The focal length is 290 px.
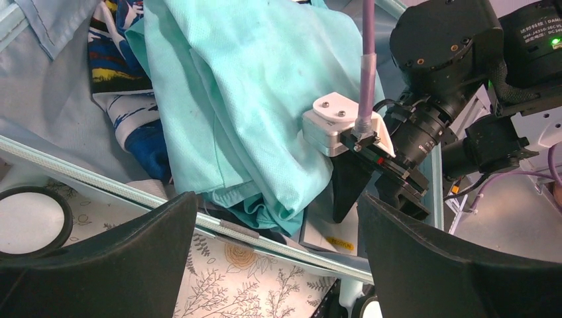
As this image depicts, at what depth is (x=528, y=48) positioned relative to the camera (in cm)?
22.4

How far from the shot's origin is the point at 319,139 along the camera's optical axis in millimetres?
235

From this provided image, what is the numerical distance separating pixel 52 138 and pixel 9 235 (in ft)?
0.313

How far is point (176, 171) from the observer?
0.228m

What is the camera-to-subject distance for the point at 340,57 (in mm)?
288

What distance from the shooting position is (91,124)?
28.7 centimetres

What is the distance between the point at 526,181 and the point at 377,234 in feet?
2.631

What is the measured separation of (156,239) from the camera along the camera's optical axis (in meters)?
0.099

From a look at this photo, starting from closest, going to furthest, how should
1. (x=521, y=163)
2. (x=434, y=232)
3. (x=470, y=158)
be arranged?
1. (x=434, y=232)
2. (x=470, y=158)
3. (x=521, y=163)

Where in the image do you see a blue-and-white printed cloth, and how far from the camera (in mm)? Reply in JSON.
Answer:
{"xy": [126, 112], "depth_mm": 271}

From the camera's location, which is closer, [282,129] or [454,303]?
[454,303]

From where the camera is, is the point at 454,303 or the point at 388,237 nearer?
the point at 454,303

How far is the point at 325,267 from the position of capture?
0.781ft

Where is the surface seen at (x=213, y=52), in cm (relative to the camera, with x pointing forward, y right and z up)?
(20.3, -5.0, 7.9)

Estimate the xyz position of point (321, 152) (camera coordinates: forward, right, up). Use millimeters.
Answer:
(259, 35, 9)

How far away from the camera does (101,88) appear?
0.907ft

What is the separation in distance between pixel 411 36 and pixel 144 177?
275mm
